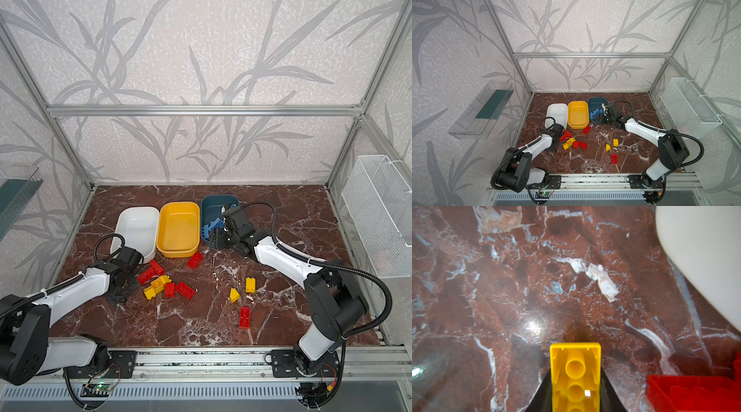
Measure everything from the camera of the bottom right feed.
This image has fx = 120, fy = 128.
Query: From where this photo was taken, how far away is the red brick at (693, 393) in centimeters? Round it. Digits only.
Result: 8
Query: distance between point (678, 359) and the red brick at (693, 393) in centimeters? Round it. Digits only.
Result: 2
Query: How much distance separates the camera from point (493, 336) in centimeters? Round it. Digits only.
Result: 10
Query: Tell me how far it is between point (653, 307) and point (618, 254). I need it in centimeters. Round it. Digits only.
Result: 5
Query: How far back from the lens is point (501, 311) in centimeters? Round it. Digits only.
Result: 10
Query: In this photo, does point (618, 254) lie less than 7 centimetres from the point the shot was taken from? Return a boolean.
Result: False
